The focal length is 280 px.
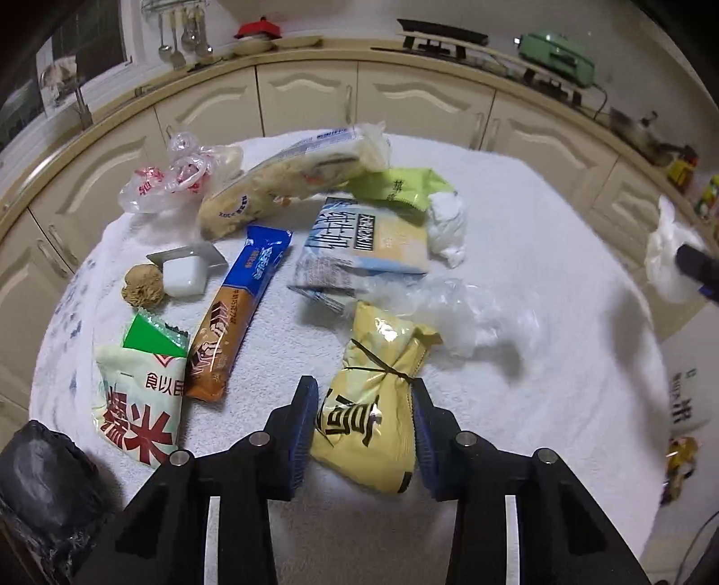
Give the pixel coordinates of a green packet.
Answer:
(155,337)

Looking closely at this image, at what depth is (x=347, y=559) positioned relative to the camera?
0.10m

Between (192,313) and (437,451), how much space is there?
16.7 cm

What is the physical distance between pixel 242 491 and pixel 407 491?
0.09 metres

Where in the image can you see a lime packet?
(401, 187)

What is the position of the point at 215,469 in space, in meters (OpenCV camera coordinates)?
(-0.042, 0.043, 0.067)

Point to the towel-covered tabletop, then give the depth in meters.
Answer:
(540,361), 0.157 meters

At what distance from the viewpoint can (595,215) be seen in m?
0.65

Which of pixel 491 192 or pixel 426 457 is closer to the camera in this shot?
pixel 426 457

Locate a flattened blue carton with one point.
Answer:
[360,243]

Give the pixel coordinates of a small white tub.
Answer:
[184, 273]

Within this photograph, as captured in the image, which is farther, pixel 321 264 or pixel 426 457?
pixel 321 264

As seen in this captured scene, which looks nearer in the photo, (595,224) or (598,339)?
(598,339)

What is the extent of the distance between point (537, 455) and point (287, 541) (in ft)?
0.37

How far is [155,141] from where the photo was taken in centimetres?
52.2

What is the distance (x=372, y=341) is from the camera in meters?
0.12

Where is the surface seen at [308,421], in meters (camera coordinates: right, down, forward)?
(-0.020, 0.037, 0.099)

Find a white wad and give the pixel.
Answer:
(448, 228)

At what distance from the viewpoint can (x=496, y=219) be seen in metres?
0.23

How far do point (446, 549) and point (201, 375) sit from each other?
151 millimetres

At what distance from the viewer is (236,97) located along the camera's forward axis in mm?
681

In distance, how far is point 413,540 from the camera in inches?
4.08

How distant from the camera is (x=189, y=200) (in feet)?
0.74
